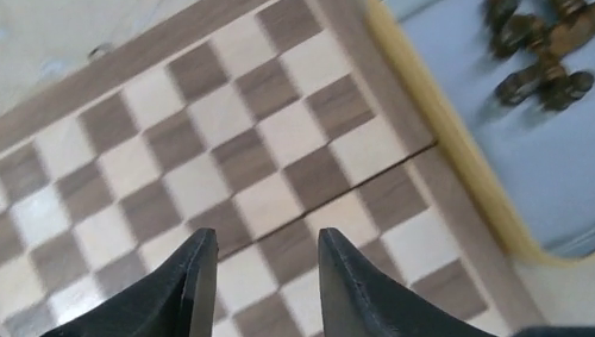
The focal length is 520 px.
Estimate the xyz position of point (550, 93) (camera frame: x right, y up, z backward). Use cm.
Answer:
(14.0, 4.2, -29.5)

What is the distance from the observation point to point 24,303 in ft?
0.94

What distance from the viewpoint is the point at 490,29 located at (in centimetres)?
31.4

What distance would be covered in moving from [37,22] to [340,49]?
0.688 feet

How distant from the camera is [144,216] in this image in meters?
0.29

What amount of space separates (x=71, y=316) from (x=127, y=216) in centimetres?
6.5

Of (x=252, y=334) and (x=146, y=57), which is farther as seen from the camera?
(x=146, y=57)

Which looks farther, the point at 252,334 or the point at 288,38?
the point at 288,38

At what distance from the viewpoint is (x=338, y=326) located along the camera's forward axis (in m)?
0.10

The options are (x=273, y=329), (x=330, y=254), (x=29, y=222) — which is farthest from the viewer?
(x=29, y=222)

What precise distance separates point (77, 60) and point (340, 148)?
0.614ft

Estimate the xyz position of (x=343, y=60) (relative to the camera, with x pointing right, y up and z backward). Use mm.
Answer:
(25, 61, -297)

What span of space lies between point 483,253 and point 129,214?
19.5 cm

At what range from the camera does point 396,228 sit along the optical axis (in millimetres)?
279

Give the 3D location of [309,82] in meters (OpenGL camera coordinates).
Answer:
(0.007, 0.048, -0.296)

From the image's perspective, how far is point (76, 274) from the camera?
0.29 m

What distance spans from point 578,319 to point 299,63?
0.693ft

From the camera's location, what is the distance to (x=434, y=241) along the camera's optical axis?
0.906 ft

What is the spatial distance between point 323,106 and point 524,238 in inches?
4.87

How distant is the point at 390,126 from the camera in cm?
28.8

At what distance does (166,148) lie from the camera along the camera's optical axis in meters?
0.30

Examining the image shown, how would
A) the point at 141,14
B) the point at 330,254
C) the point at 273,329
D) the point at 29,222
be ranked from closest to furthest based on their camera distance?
the point at 330,254
the point at 273,329
the point at 29,222
the point at 141,14

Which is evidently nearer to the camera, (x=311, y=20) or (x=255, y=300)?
(x=255, y=300)
